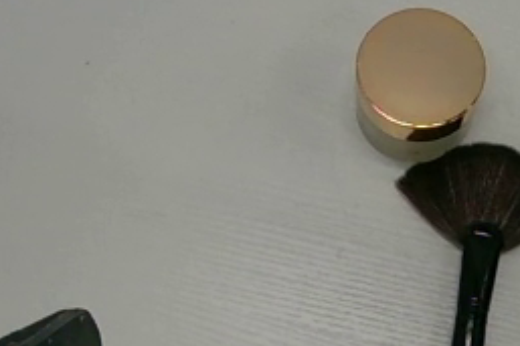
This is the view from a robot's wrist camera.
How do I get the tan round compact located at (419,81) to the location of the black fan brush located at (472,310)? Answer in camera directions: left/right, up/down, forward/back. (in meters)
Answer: right by 0.024 m, then down by 0.096 m, then forward by 0.014 m
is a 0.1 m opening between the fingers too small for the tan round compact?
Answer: no
